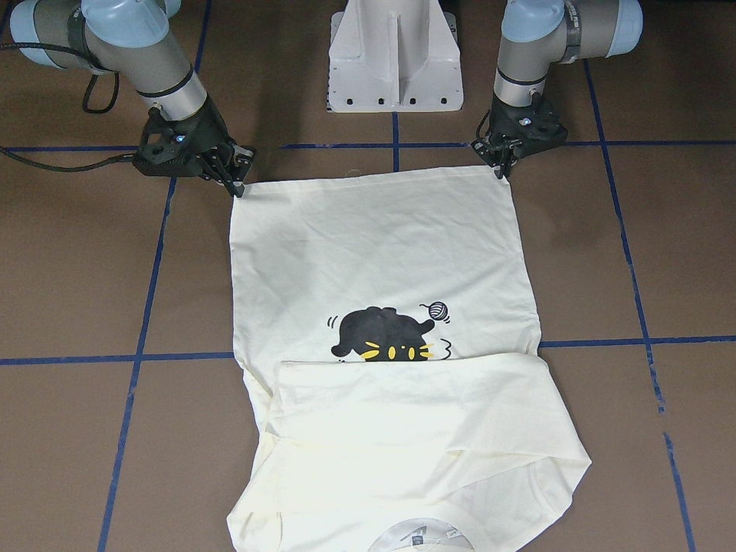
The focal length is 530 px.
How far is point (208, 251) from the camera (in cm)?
88.8
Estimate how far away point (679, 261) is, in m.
0.924
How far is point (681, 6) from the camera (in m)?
1.193
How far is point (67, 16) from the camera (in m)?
0.602
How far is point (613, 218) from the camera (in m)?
0.956
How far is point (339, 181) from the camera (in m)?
0.955
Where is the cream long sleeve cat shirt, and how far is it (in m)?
(404, 396), 0.798 m
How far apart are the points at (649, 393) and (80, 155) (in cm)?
106.8
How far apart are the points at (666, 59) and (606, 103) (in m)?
0.196
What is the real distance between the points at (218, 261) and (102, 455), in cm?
32.9
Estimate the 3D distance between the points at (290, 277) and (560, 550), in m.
0.577
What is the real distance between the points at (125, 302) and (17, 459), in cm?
25.7
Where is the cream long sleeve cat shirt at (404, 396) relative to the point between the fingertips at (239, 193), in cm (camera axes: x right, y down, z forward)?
27.2, 31.7, -6.5
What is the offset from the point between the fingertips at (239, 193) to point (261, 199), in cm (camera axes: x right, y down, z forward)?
2.4, 0.5, 3.2
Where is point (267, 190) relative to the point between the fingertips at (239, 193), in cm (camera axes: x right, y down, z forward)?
3.2, -1.3, 4.5
